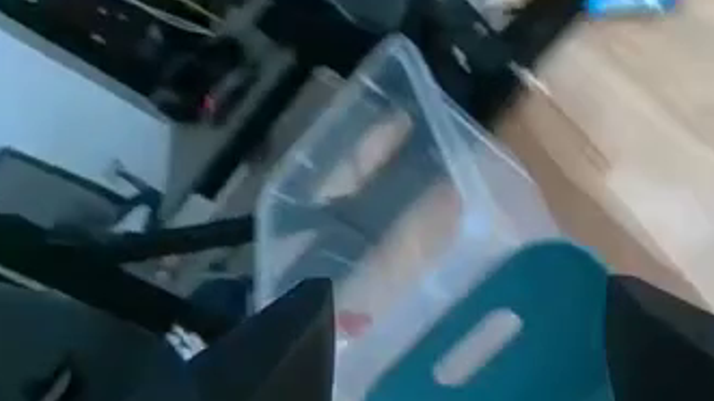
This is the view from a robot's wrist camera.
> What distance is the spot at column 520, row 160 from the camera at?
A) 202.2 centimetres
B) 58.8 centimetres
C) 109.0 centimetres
B)
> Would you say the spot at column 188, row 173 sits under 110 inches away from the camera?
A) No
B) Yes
B)
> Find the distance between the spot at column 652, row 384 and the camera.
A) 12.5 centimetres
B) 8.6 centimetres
B)
